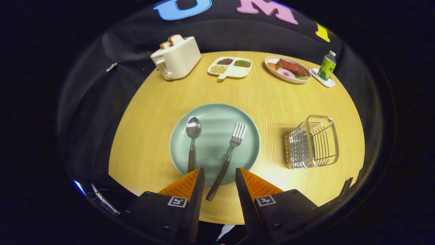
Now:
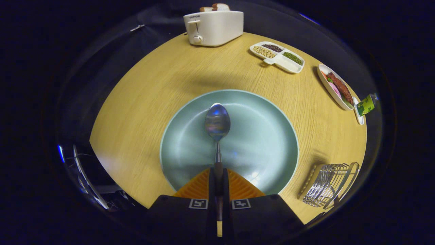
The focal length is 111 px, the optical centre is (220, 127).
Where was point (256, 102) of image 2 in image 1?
[218, 109]
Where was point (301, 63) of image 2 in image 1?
[249, 65]
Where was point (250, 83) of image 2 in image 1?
[213, 97]
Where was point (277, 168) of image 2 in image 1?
[249, 144]
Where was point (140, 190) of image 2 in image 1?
hidden
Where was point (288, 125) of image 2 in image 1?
[243, 114]
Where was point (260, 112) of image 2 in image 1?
[223, 114]
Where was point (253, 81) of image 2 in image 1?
[215, 96]
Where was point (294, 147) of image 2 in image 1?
[253, 127]
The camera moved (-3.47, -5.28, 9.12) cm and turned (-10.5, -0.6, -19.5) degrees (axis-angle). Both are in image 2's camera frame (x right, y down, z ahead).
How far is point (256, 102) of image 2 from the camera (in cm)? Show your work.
Match in image 1: (218, 109)
Lens distortion: small
Without the rotation = (218, 109) rotated by (10.5, 0.6, 19.5) degrees = (229, 88)
Parallax in x = 229 - 256 = -27 px
Pixels from centre = 229 - 220 = 9 px
Depth = (focal length * move right - pixels from centre * move ahead) / parallax = (111 * (-3.47) - 9 * 9.12) / (-27) = (-385.17 - 82.08) / (-27) = -467.25 / (-27) = 17.3 cm
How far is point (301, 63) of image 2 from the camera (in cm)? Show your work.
Match in image 1: (249, 65)
Lens distortion: too large to triangulate
Depth ~ 21.6 cm
